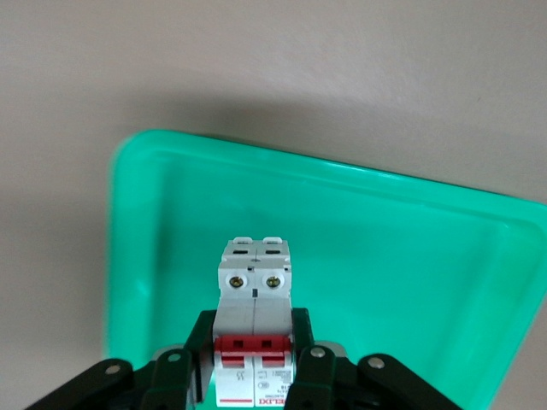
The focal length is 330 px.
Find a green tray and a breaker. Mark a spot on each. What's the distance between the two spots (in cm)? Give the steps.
Green tray: at (419, 271), depth ≈ 27.6 cm
Breaker: at (253, 320), depth ≈ 14.8 cm
Difference across the image ≈ 13.0 cm
Depth difference = 27.6 − 14.8 = 12.8 cm
Total distance = √(difference across the image² + depth difference²) = √(13.0² + 12.8²) = 18.2 cm
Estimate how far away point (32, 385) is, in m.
0.332
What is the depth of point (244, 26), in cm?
22.7
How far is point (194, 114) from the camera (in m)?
0.246
